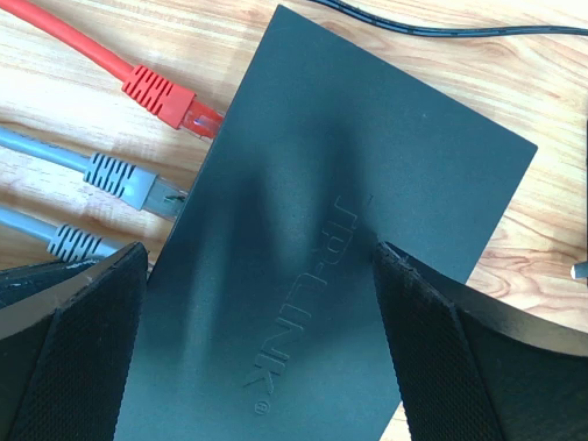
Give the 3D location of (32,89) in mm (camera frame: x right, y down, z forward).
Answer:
(-91, -46, 148)

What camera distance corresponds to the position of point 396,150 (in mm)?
147

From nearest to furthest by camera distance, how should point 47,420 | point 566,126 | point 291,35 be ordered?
point 47,420, point 291,35, point 566,126

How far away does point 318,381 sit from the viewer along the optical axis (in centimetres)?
15.8

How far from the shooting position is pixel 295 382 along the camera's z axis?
157mm

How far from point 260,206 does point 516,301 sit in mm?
121

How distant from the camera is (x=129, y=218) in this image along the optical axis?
0.533ft

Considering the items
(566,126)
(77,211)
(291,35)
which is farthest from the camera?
(566,126)

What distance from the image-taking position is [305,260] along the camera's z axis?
149mm

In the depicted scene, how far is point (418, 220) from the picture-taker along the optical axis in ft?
0.50

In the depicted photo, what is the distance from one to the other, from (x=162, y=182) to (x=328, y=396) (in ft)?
0.31

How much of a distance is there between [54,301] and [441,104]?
0.12 metres

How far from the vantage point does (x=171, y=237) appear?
14.1 cm

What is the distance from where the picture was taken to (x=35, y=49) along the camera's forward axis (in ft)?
0.48

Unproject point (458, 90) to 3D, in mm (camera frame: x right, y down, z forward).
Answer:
(62, -50, 173)

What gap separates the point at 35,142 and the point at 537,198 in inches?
7.49

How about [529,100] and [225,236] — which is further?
[529,100]

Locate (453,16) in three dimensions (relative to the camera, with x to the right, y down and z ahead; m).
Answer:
(0.059, -0.076, 0.167)

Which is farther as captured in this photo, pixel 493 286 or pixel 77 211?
pixel 493 286

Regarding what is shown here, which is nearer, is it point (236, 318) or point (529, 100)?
point (236, 318)

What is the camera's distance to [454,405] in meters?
0.09

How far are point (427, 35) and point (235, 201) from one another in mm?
96

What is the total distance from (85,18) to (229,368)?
129 mm
